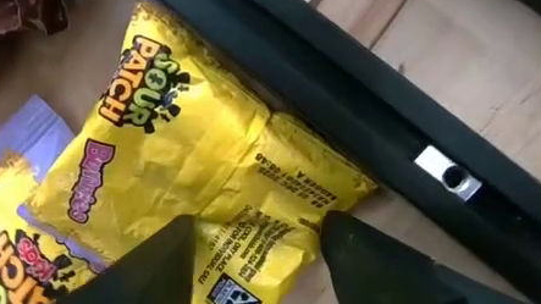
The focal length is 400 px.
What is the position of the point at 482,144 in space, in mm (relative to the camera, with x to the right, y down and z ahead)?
(45, -1, 90)

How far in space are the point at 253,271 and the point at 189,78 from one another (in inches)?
1.95

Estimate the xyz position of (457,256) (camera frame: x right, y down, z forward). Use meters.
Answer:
(0.047, 0.027, 0.106)

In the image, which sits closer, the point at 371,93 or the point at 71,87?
the point at 371,93

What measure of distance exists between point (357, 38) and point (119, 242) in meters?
0.082

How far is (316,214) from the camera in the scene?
3.89 inches

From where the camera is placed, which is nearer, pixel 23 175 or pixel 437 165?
pixel 437 165

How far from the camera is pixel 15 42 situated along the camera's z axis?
117 millimetres

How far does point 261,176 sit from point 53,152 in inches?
2.65

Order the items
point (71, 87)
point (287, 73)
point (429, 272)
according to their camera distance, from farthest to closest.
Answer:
point (71, 87), point (287, 73), point (429, 272)

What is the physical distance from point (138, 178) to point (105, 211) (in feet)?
0.042

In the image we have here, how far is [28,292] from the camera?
11.0 centimetres

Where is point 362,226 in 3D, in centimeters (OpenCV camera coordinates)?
(2.2, 1.8, 9.7)

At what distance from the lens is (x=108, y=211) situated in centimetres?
9.8

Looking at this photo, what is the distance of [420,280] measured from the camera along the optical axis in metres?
0.070

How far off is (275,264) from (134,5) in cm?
8.2

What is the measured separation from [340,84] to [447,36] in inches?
1.26

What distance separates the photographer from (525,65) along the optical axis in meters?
0.102

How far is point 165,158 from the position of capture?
0.095m

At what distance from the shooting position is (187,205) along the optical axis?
3.86 inches

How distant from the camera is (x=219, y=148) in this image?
0.305 ft

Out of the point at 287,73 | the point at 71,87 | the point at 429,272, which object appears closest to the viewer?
the point at 429,272

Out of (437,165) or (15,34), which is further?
(15,34)
